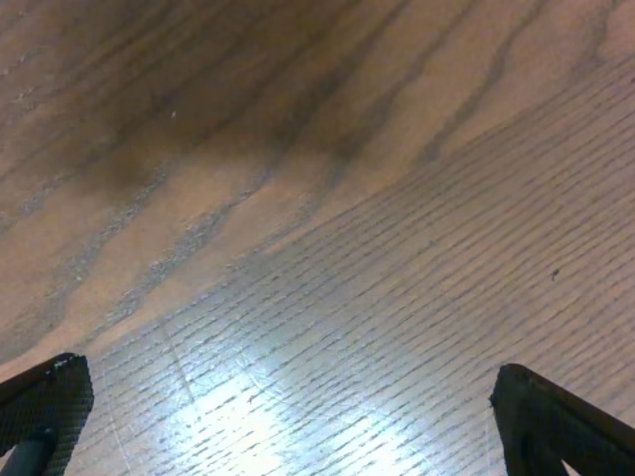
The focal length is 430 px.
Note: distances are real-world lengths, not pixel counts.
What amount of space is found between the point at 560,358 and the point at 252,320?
0.127 meters

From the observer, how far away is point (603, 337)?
18.3 centimetres

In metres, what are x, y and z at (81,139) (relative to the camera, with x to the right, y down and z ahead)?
(-0.084, -0.035, 0.146)

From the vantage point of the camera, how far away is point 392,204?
163mm

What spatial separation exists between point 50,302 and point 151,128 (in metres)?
0.075

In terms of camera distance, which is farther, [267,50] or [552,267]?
[552,267]

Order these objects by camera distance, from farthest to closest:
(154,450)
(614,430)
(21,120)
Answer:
1. (154,450)
2. (21,120)
3. (614,430)

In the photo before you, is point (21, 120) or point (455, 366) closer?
point (21, 120)

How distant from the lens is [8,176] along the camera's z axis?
14.5 centimetres

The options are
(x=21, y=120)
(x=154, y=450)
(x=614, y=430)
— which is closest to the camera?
(x=614, y=430)

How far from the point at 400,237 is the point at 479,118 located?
0.173ft

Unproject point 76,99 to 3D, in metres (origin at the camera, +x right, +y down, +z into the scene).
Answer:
(-0.085, -0.048, 0.144)

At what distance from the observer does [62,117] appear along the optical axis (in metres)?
0.144

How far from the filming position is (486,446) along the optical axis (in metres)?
0.184

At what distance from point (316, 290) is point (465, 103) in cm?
8.8

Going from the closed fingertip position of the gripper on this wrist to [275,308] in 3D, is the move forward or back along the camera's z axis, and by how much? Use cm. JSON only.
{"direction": "forward", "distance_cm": 6.9}

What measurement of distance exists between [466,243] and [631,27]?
99 millimetres

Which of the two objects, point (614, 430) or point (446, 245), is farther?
point (446, 245)

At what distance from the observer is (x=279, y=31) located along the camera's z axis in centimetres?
14.9

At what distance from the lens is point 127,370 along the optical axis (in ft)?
0.527

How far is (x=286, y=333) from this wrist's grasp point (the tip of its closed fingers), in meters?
0.071

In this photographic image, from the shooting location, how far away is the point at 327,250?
0.163 metres

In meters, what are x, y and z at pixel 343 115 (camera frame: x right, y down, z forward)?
(0.009, -0.044, 0.156)

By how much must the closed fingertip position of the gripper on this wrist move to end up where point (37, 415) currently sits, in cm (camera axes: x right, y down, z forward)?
(-4.5, -0.1, -1.9)

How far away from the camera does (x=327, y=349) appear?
0.169m

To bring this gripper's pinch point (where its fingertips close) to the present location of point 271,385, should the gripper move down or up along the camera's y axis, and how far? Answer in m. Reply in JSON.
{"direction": "down", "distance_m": 0.024}
